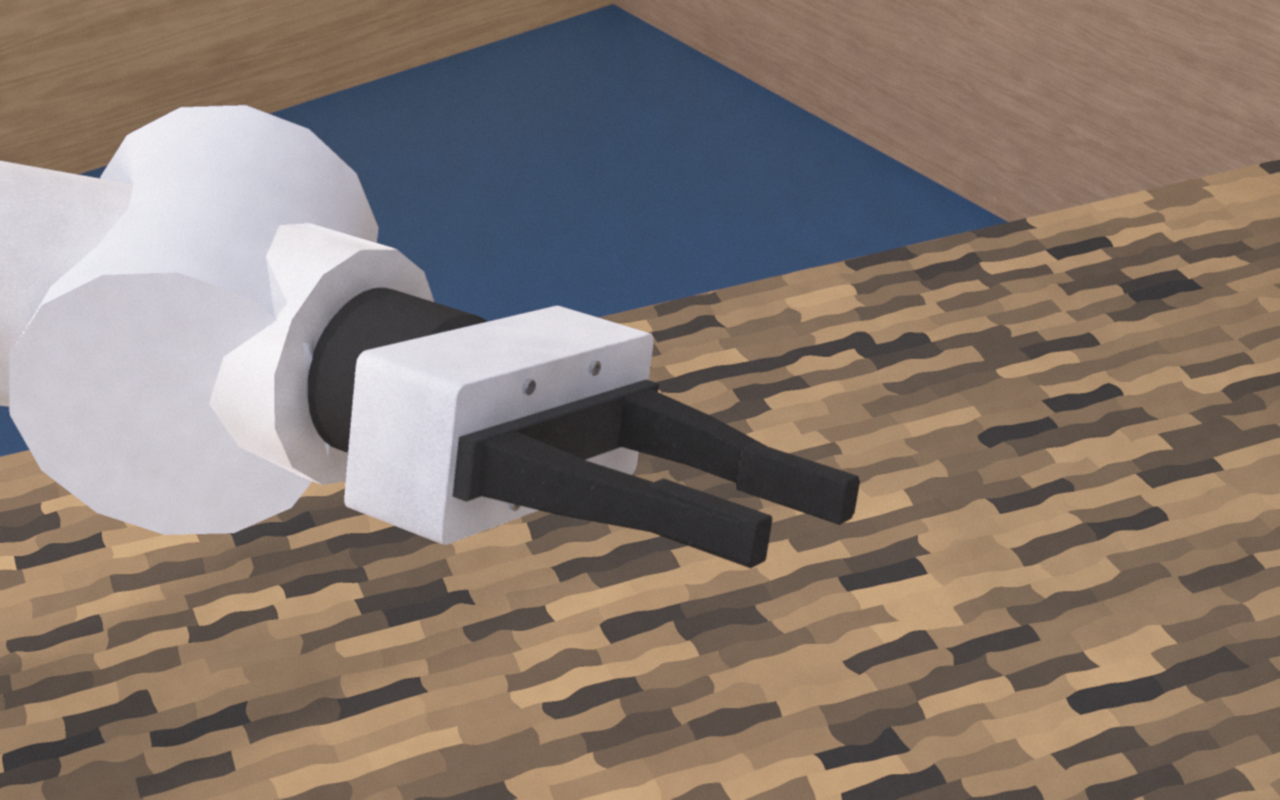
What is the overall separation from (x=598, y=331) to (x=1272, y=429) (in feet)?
1.605

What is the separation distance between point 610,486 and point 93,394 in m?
0.186

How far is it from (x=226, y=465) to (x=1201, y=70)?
2097mm

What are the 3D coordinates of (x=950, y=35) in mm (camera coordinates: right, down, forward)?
(461, -541, 2868)

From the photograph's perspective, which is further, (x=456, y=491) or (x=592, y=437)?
(x=592, y=437)

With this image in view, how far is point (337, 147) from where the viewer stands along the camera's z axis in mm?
3187

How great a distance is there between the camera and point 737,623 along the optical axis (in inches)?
34.16

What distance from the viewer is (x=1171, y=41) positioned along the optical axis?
98.98 inches

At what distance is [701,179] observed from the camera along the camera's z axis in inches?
120.24

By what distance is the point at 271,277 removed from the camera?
60.7 cm

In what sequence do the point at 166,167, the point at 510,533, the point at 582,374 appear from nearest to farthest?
the point at 582,374, the point at 166,167, the point at 510,533

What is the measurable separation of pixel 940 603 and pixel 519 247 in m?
2.077

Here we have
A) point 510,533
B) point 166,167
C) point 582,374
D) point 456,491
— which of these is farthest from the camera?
point 510,533

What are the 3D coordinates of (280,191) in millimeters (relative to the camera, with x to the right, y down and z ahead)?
(-120, -70, 646)

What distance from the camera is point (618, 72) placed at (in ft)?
11.097

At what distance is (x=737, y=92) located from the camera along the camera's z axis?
10.833 feet

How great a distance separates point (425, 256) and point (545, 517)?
1992 millimetres

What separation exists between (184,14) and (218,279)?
2.666 meters

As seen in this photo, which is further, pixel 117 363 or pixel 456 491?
pixel 117 363

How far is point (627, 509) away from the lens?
0.535 m

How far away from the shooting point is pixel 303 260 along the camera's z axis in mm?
609

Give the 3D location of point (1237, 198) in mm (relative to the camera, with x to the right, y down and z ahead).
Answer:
(360, -121, 1164)
